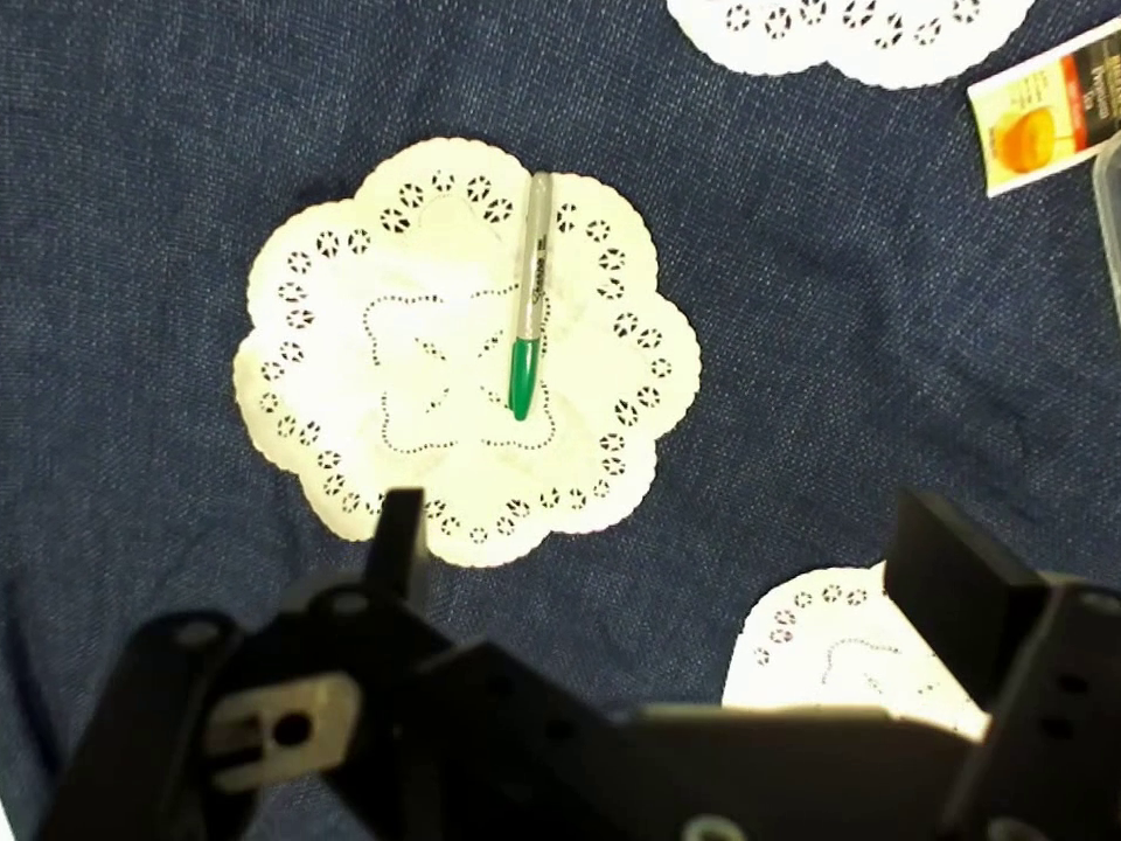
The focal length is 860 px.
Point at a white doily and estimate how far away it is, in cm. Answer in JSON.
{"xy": [370, 366], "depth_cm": 47.3}
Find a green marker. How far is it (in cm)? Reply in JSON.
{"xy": [541, 196], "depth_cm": 42.2}
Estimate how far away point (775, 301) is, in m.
0.44
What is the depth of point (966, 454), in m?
0.47
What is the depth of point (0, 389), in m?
0.50
